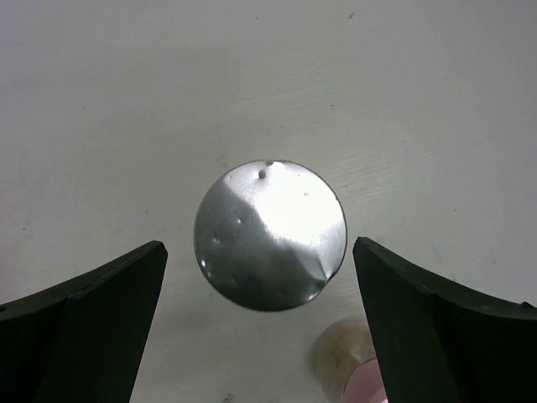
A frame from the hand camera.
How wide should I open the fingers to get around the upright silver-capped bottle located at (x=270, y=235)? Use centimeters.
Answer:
approximately 5.7 cm
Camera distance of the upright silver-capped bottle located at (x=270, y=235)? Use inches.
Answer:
approximately 4.8 in
